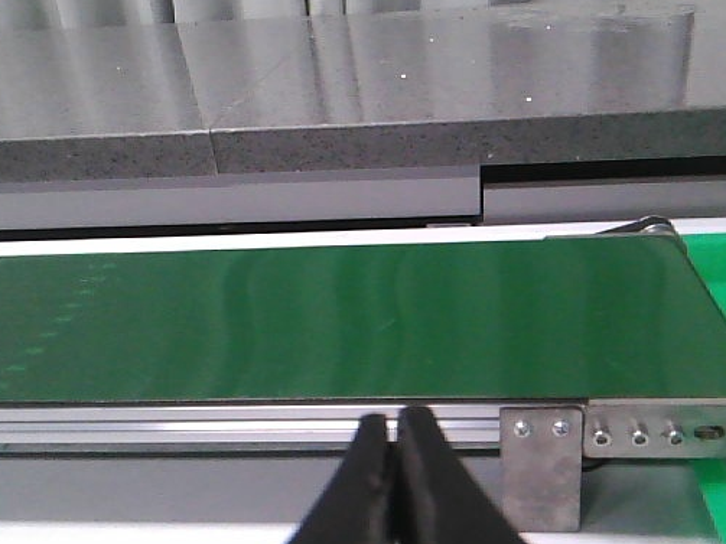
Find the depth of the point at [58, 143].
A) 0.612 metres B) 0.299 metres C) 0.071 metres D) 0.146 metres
A
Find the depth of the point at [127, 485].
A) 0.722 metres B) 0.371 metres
B
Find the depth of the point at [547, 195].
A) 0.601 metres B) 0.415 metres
A
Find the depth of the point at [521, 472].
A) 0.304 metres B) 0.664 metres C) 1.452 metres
A
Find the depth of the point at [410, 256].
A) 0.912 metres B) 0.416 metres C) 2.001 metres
B
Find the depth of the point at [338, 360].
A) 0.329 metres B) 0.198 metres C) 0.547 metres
A
